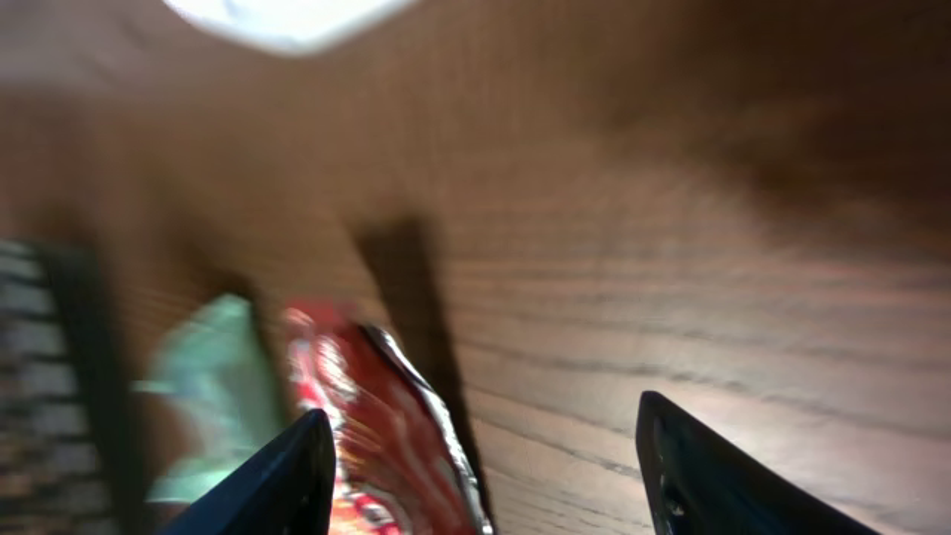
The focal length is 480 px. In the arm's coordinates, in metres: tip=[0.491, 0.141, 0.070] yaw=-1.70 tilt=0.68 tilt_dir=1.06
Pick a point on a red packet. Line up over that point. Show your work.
Red packet: at (404, 485)
Where the gripper would land: (611, 340)
Gap right in the picture ~ -0.069 m
Gap up in the picture ~ -0.066 m
Picture right, in the arm's axes = (cos(yaw), sin(yaw)) = (cos(-1.70), sin(-1.70)) = (-0.129, -0.992)
Picture up, in the arm's axes = (-sin(yaw), cos(yaw)) = (0.992, -0.129)
Move = gap right * picture right + gap up * picture up = -0.069 * (-0.129, -0.992) + (-0.066) * (0.992, -0.129) = (-0.057, 0.077) m
Goal = tip + move = (0.491, 0.141) + (-0.057, 0.077) = (0.434, 0.218) m
Distance to move = sqrt((-0.057)**2 + 0.077**2) = 0.096 m
Lined up to begin with (within 0.02 m)? 0.096 >= 0.02, so no
